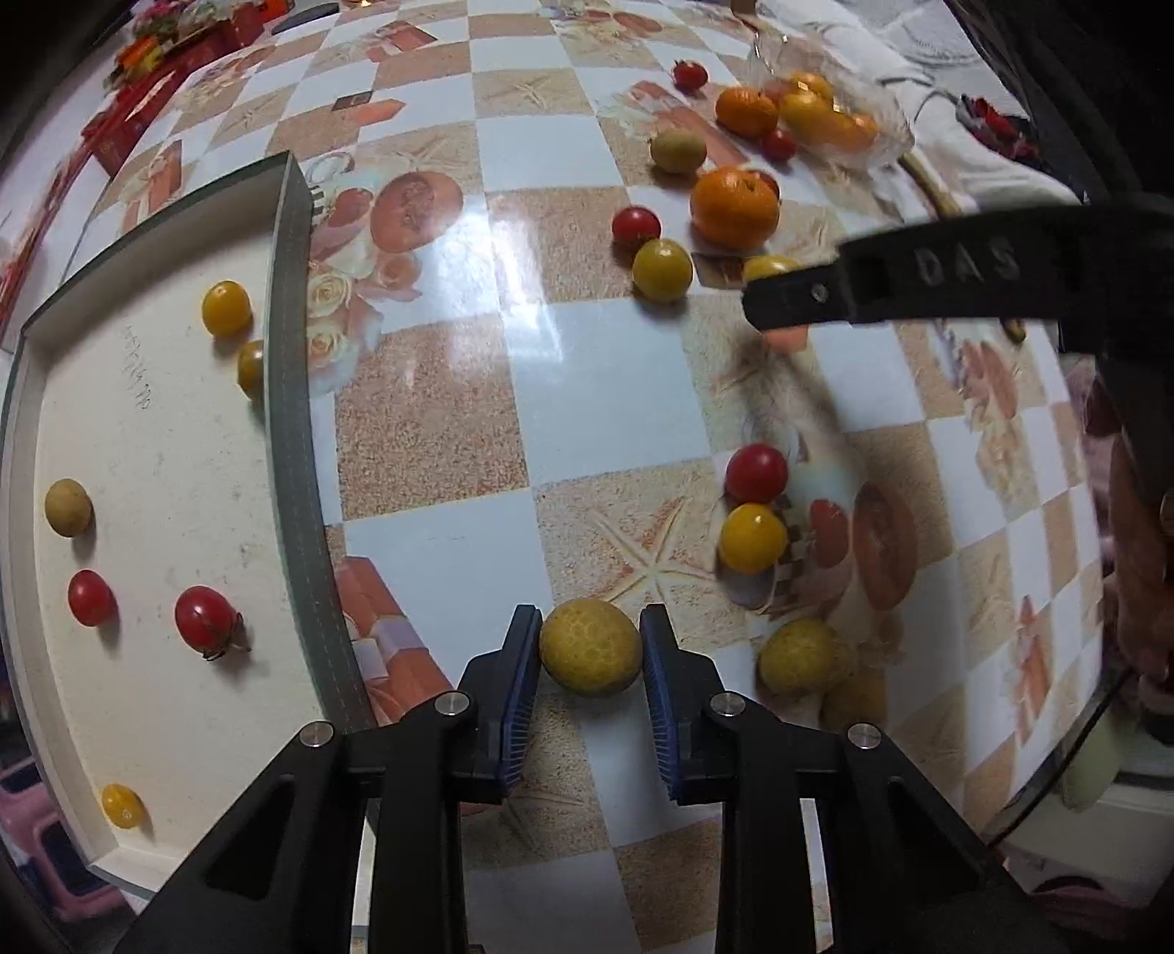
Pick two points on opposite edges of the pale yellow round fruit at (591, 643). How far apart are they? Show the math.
Real size: about 2.4 cm
Edges: (591, 598), (591, 696)
Size in the image = 696 - 598 = 98 px
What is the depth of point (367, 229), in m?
0.149
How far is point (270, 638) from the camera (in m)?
0.118
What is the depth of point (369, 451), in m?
0.137
